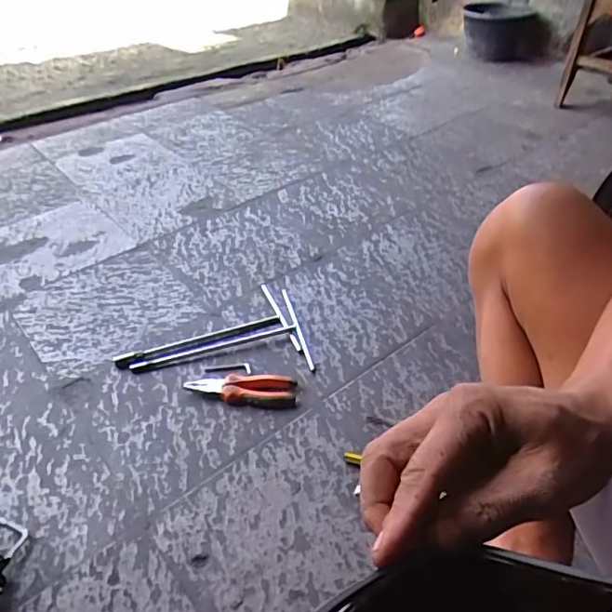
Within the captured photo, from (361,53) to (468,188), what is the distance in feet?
3.880

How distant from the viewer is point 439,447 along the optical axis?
0.815 feet

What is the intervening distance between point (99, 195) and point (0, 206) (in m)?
0.237

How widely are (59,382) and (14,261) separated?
388 mm

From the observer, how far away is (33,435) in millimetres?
788

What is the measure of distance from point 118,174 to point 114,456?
87.2cm

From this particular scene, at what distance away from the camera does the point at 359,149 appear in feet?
4.833

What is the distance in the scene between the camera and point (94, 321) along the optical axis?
974mm

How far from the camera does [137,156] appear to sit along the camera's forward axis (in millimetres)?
1454

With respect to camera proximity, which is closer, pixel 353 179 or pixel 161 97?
pixel 353 179

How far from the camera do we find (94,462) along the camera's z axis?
75.1 centimetres

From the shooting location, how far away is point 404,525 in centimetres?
23.5

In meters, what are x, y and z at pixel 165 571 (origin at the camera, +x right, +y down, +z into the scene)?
(-0.170, 0.320, 0.639)

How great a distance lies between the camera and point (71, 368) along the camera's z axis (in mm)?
886

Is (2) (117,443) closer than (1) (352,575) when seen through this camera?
No

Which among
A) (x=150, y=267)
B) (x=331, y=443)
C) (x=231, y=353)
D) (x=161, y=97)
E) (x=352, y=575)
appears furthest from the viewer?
(x=161, y=97)

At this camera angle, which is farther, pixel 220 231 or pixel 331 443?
pixel 220 231

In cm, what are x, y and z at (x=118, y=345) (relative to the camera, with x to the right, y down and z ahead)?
(-32.7, 6.9, 92.3)

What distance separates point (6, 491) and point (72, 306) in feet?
1.250

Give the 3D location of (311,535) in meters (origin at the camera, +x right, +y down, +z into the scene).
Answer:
(0.006, 0.290, 0.671)

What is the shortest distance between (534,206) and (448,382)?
445 mm

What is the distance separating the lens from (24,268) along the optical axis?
109.5 cm

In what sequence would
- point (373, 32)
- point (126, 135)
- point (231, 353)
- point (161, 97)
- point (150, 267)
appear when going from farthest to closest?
point (373, 32) > point (161, 97) > point (126, 135) > point (150, 267) > point (231, 353)
